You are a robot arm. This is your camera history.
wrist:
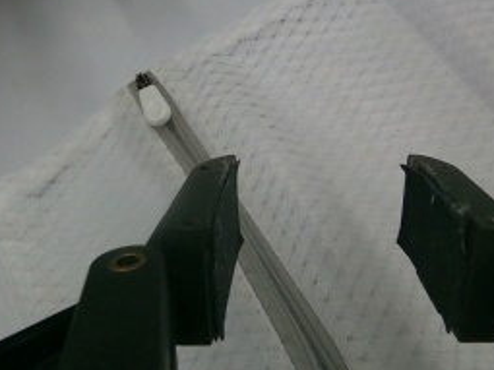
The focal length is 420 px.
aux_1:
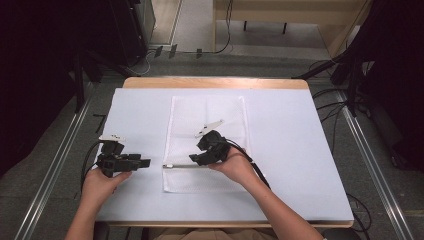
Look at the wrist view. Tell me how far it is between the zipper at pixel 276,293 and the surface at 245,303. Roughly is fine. About 1 cm.
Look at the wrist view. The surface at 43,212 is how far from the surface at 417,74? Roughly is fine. About 16 cm.
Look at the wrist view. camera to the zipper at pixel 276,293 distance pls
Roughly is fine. About 15 cm.
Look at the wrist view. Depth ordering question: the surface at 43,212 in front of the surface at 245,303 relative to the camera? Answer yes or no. No.
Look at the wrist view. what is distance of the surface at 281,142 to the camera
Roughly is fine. About 16 cm.
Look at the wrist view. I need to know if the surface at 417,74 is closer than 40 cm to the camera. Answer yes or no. Yes.
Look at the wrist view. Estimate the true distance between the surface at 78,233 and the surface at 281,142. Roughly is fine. About 9 cm.
